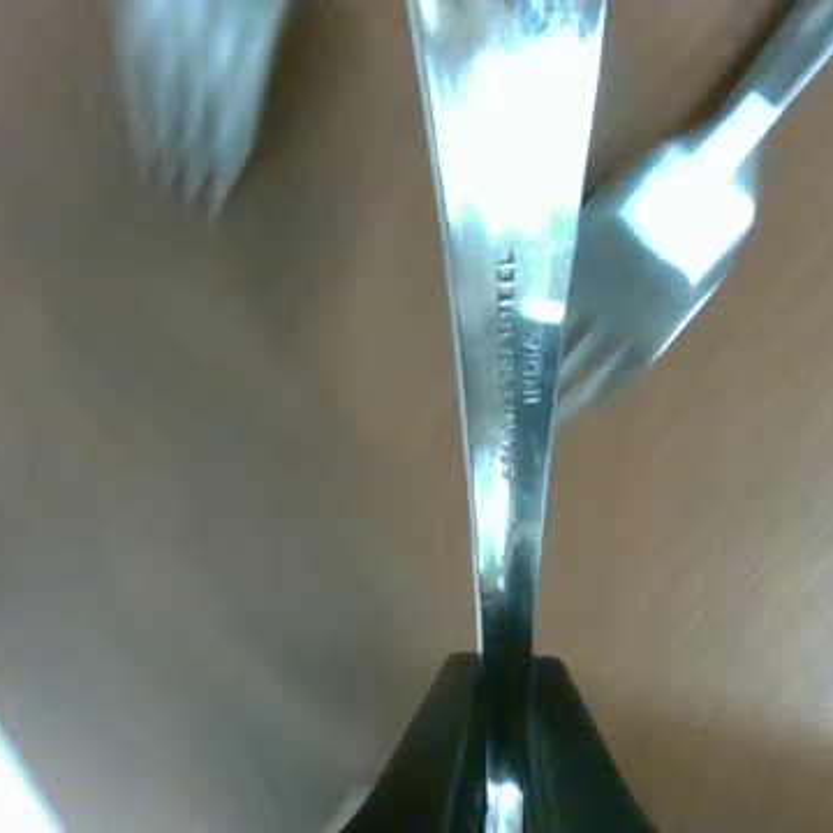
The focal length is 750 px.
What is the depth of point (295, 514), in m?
0.207
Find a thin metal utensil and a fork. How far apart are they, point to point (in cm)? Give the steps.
Thin metal utensil: pixel (672, 216), depth ≈ 13.6 cm
Fork: pixel (197, 45), depth ≈ 12.9 cm
Difference across the image ≈ 8.8 cm
Depth difference = 13.6 - 12.9 = 0.7 cm
Total distance = sqrt(difference across the image^2 + depth difference^2) = sqrt(8.8^2 + 0.7^2) = 8.8 cm
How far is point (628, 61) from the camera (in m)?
0.125
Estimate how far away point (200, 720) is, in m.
0.284
